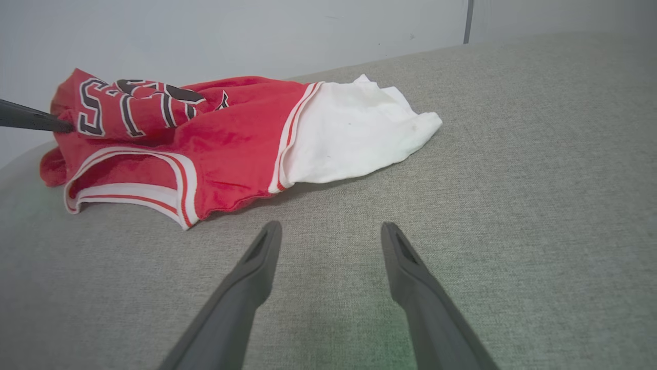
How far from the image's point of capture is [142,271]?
0.587 feet

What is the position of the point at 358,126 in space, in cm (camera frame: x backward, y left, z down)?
(-20.4, -2.6, -4.6)

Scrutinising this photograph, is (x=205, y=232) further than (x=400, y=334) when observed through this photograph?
Yes

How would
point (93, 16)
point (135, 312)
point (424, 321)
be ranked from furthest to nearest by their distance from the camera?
1. point (93, 16)
2. point (135, 312)
3. point (424, 321)

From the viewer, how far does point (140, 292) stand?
16.9 cm

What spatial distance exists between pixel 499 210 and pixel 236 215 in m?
0.176

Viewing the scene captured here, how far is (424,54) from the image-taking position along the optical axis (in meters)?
0.326

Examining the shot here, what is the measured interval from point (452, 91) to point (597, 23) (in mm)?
572

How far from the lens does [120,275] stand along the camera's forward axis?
182mm

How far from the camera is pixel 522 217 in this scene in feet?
0.479

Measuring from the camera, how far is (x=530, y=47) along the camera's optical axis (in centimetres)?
28.2

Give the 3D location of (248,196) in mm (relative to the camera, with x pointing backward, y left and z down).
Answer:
(-187, 57, 9)

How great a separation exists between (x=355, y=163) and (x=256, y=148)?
8.3 cm

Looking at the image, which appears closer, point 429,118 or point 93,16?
point 429,118

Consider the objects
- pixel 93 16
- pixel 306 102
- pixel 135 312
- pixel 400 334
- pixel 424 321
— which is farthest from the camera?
pixel 93 16

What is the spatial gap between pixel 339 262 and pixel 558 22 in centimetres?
70.0

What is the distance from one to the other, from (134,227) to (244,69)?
1.484 feet

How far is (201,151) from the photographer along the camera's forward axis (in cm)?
22.3

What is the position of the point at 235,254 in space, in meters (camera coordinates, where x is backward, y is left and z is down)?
(-0.170, 0.061, 0.047)

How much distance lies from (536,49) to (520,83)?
3.56 inches

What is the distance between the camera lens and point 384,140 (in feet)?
0.640

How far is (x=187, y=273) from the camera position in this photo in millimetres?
170
